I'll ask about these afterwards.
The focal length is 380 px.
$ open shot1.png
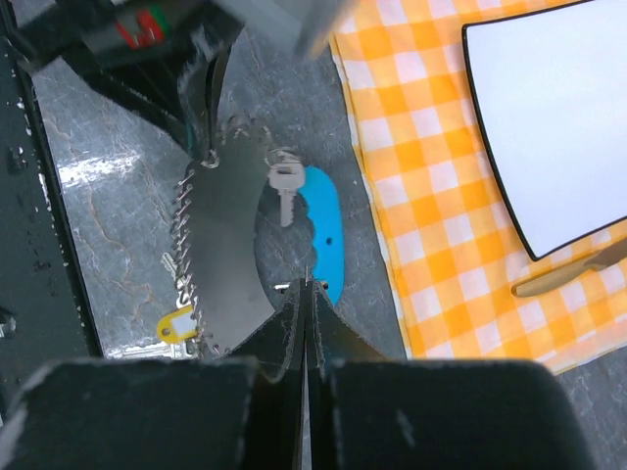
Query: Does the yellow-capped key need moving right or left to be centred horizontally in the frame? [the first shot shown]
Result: Right.
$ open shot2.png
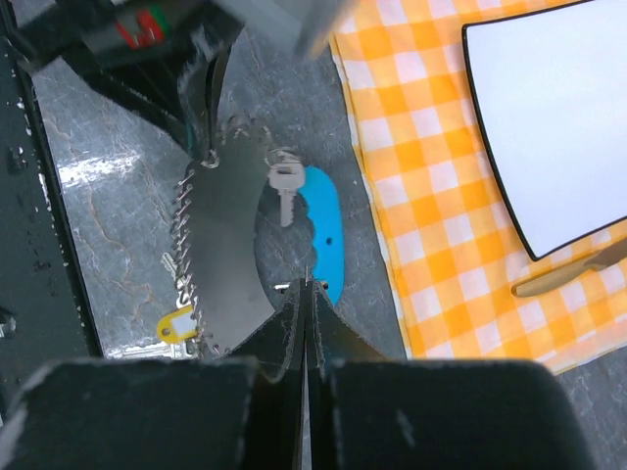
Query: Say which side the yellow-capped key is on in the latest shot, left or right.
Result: Left.
